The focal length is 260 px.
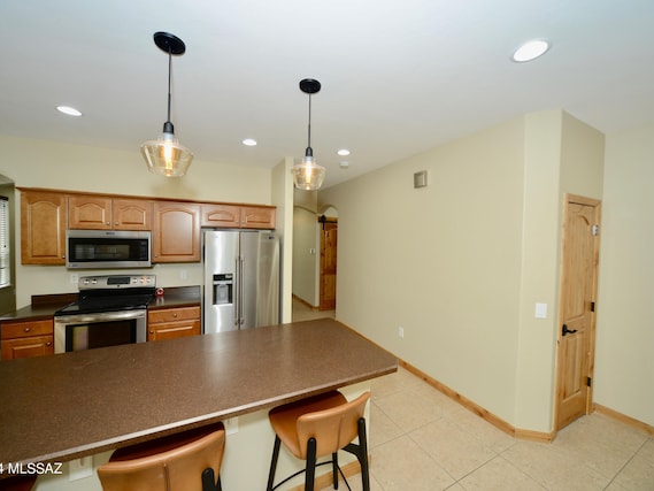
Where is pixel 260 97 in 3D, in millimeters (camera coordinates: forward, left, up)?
(1963, 500, 1119)

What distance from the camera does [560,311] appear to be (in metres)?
2.13

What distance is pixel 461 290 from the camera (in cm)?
268

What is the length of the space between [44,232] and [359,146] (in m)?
3.52

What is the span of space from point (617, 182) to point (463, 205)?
134 centimetres

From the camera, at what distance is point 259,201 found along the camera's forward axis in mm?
3992

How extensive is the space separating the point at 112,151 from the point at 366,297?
157 inches

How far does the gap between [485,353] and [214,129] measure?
11.2 ft

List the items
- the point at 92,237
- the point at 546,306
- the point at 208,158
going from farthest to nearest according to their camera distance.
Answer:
the point at 208,158
the point at 92,237
the point at 546,306

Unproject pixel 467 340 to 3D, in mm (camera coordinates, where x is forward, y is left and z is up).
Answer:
(2617, -1428, -968)

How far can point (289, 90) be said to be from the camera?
1864mm

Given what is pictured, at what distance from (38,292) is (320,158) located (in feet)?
11.9

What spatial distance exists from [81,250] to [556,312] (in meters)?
4.68

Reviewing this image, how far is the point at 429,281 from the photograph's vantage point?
306 cm

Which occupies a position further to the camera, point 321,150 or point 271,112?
point 321,150

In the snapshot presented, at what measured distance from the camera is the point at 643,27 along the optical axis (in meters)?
1.25

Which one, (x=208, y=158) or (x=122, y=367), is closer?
(x=122, y=367)

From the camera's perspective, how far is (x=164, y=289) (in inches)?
138

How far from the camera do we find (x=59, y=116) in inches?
93.3

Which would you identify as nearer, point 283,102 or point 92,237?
point 283,102

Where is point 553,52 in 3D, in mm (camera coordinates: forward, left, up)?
(1428, -1263, 1076)

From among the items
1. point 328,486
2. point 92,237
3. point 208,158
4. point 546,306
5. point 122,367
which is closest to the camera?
point 122,367

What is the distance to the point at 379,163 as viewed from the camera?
3.68m
